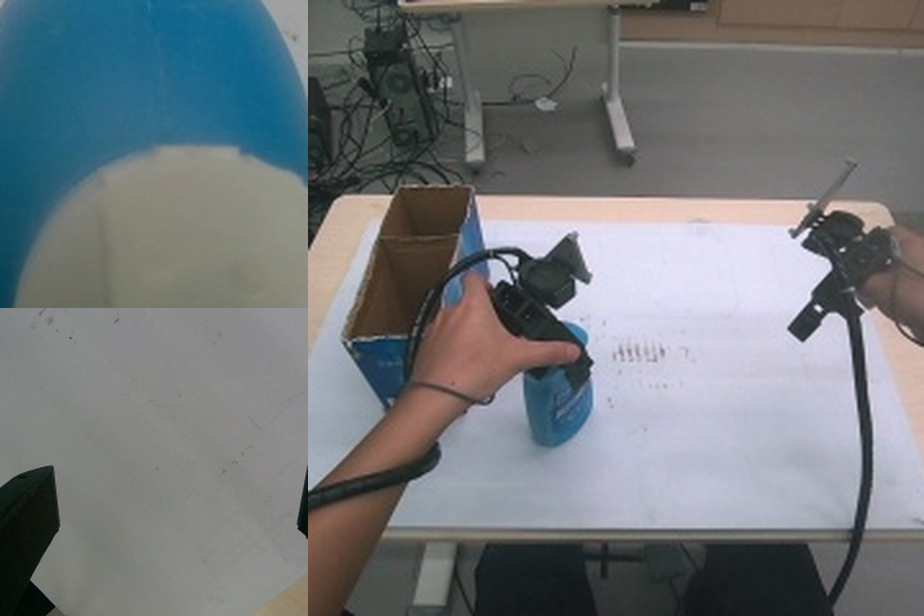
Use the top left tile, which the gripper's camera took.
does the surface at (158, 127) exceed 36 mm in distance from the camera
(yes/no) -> yes
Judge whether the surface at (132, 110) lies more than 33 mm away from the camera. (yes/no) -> yes
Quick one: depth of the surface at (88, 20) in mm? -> 70 mm
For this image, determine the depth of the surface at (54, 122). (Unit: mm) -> 62 mm
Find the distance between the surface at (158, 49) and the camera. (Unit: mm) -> 66 mm
